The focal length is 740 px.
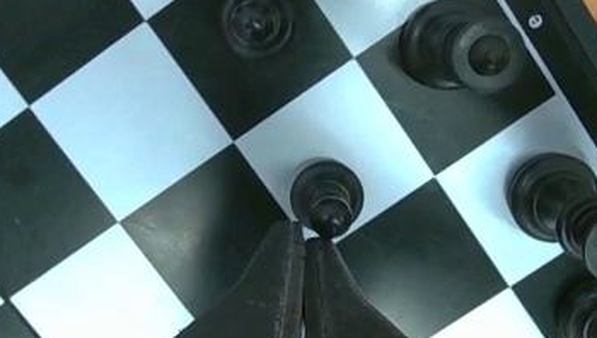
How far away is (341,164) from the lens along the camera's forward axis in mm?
160

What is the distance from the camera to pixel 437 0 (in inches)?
5.94

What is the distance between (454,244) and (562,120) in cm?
3.6

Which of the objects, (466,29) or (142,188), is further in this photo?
(142,188)

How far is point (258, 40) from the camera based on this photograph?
5.87 inches

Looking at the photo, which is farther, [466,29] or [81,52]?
[81,52]

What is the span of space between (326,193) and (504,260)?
0.045 metres

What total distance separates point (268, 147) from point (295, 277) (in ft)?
0.171

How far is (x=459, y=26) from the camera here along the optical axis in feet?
0.415

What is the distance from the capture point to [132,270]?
0.546 ft

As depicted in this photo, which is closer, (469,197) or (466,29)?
(466,29)

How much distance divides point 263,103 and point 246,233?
29 millimetres

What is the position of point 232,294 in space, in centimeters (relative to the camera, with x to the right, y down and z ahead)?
(-0.9, 1.8, 10.4)

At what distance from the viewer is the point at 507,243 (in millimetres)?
165

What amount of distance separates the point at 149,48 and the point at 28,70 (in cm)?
2.6

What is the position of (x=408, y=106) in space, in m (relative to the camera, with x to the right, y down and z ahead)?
(0.024, -0.013, 0.158)

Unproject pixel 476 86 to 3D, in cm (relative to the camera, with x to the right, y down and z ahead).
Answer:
(2.9, -1.4, 12.0)

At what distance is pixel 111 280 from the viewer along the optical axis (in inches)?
6.58

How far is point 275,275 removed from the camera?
11.2 cm

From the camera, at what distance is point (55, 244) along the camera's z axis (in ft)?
0.542
